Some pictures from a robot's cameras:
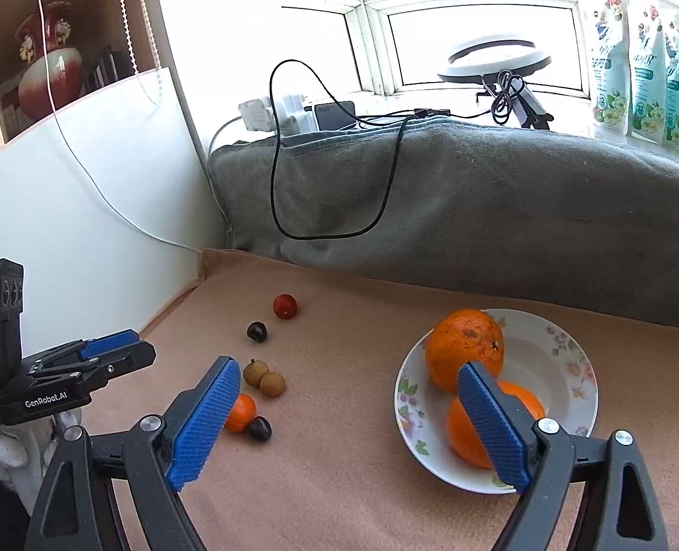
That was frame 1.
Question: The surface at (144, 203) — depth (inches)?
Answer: About 15.7 in

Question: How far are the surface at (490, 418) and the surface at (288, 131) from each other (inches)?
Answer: About 14.6 in

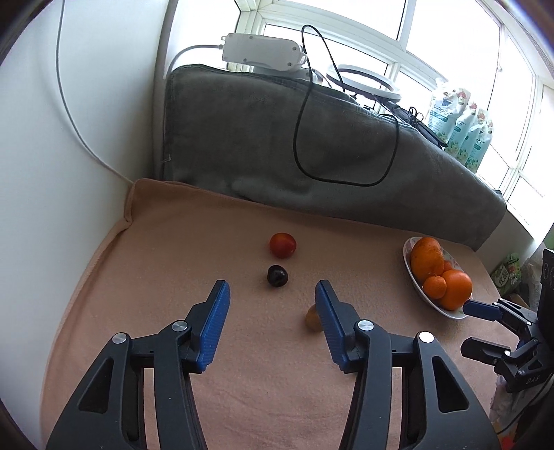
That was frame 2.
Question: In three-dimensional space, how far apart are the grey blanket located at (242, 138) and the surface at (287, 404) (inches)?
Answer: About 12.3 in

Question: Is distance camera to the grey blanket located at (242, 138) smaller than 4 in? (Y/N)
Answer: N

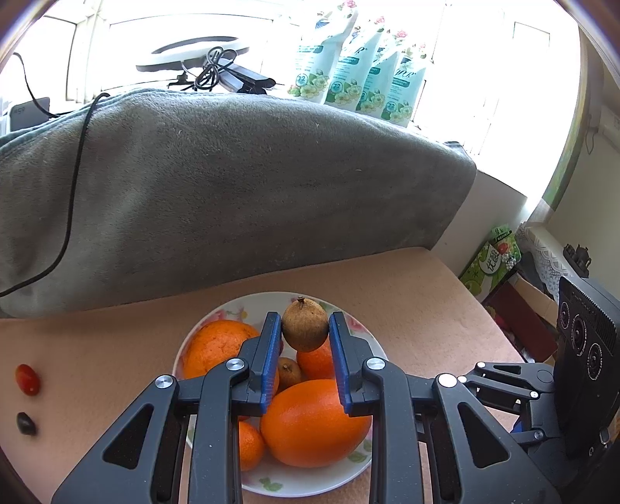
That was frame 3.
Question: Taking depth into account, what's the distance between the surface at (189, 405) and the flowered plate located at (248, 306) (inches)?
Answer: About 5.8 in

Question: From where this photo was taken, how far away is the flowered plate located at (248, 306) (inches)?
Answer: About 8.3 in

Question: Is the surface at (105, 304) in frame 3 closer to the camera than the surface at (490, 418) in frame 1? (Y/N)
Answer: N

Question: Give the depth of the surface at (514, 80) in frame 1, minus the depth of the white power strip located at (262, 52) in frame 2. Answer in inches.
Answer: 1.7 in

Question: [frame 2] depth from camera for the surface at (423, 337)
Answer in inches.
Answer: About 2.4 in

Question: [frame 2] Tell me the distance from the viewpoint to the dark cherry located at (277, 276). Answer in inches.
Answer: About 8.9 in

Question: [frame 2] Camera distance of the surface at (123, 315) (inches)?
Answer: About 6.2 in

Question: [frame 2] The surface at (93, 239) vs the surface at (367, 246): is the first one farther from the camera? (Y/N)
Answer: N

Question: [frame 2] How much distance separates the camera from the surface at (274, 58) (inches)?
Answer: About 8.5 in

